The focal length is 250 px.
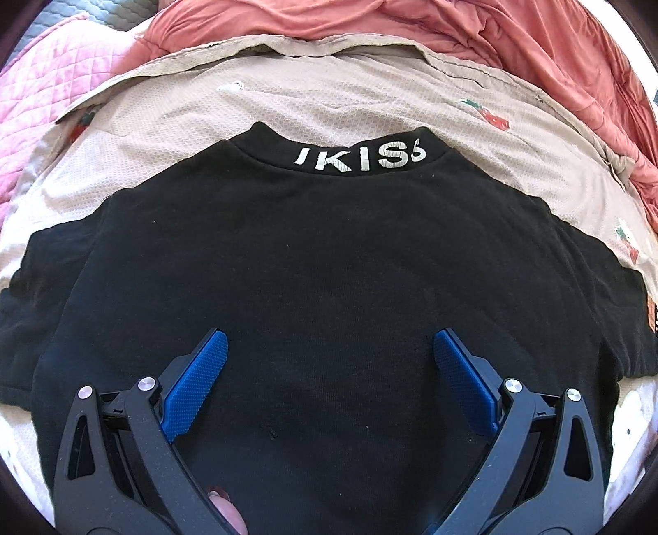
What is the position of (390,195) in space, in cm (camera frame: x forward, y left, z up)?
(14.1, -3.6, 3.9)

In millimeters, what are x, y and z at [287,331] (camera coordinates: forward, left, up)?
(105, 18, -29)

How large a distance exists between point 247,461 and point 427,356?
0.091m

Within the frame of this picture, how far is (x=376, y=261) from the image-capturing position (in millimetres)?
122

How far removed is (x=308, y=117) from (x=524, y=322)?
0.733 ft

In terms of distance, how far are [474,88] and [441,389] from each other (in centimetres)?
41.0

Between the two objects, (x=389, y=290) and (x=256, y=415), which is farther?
(x=389, y=290)

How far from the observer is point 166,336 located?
0.323 feet

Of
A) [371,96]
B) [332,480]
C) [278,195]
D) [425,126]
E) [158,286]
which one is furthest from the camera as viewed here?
[371,96]

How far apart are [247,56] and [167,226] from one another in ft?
0.994

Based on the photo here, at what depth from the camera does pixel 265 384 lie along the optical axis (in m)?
0.094

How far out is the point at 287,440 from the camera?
0.083 m

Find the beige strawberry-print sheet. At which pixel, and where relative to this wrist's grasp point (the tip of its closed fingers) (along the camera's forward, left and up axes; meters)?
(172, 123), offset (0.063, 0.158, 0.177)

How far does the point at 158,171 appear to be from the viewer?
0.531 ft

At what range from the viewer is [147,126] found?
19.3 cm

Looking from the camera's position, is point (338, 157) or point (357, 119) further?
point (357, 119)

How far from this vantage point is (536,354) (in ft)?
0.326

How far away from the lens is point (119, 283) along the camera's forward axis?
0.107m

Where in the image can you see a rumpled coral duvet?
(513, 45)
